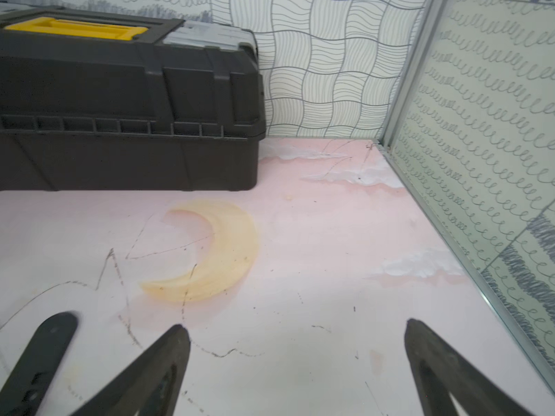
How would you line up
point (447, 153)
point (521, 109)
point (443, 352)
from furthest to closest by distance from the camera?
1. point (447, 153)
2. point (521, 109)
3. point (443, 352)

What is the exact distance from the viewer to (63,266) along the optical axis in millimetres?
277

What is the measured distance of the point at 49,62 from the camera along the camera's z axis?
251mm

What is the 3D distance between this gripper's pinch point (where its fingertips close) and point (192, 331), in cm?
17.6

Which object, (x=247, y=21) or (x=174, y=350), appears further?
(x=247, y=21)

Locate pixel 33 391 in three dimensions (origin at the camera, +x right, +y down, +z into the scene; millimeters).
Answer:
(-187, 133, 198)

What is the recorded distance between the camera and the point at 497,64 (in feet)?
0.993

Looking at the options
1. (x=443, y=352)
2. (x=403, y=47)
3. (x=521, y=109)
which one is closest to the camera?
(x=443, y=352)

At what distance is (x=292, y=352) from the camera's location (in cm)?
22.3

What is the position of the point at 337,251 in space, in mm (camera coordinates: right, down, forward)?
(81, 53, 306)

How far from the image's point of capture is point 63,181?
1.127 ft

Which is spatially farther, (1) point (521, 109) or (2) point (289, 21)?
(2) point (289, 21)

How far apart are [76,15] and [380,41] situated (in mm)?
484

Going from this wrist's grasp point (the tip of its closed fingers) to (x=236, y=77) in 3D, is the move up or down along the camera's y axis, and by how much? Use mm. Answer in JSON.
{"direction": "up", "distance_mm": 187}

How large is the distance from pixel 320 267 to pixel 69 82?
0.337 metres

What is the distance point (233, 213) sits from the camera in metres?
0.344

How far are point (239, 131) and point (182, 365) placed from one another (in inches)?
9.74

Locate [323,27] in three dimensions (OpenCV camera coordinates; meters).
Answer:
(0.085, -0.307, 0.414)

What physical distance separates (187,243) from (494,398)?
0.985ft

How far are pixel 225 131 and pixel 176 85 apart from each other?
68 mm

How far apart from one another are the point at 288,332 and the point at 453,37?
1.676ft

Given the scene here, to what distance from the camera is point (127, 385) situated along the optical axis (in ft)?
0.226

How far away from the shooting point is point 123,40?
264 mm

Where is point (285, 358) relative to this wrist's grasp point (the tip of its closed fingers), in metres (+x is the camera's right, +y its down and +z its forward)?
(0.001, 0.082, 0.124)

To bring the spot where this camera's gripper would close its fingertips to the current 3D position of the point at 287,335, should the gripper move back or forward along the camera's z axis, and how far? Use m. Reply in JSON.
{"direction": "forward", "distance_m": 0.138}

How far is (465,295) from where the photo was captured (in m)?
0.268
